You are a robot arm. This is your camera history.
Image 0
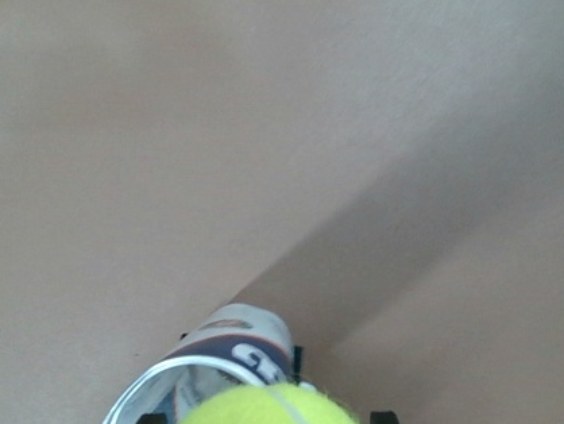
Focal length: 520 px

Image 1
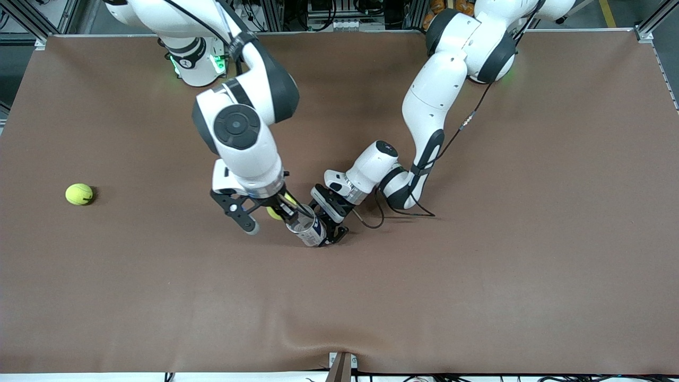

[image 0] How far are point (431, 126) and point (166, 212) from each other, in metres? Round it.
about 0.21 m
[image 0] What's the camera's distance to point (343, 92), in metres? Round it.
about 0.40 m
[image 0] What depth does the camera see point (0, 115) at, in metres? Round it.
about 0.41 m
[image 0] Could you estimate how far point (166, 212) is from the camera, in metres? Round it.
about 0.41 m
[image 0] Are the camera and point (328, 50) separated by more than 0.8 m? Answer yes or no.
no
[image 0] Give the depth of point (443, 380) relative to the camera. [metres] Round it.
about 0.39 m
